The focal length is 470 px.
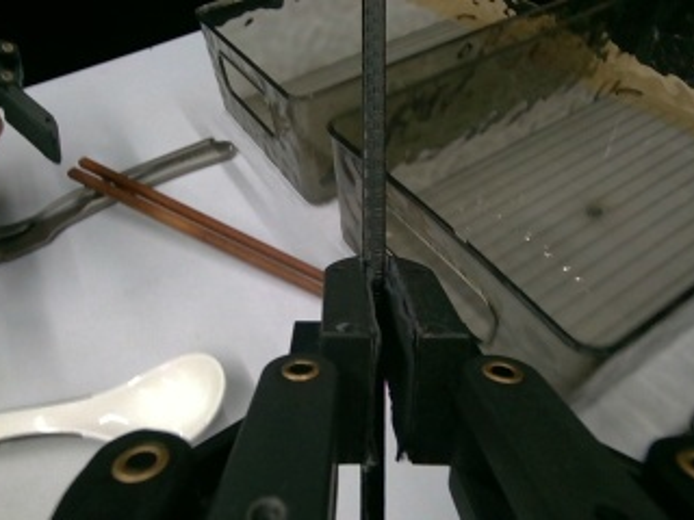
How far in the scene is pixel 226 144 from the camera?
1.116 feet

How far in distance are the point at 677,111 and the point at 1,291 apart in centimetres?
45.1

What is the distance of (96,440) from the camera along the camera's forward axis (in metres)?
0.21

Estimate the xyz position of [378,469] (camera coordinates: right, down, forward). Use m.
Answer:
(0.006, 0.037, 0.084)

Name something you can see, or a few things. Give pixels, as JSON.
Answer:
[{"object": "chopstick", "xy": [371, 131]}]

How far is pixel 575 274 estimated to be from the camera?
0.821 feet

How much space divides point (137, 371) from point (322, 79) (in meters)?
0.28

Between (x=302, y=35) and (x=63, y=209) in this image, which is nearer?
(x=63, y=209)

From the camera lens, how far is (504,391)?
0.07 metres

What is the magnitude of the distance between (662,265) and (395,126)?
156mm

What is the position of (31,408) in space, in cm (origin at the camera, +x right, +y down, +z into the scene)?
(-14.4, 6.8, 20.8)

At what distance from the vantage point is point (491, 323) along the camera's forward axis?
0.18m

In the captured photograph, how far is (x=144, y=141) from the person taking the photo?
358mm

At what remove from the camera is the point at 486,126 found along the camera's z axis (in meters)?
0.30

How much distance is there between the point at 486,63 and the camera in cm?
25.9

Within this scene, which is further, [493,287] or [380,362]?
[493,287]

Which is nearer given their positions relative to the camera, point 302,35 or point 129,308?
point 129,308

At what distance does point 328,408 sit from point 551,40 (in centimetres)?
28.8
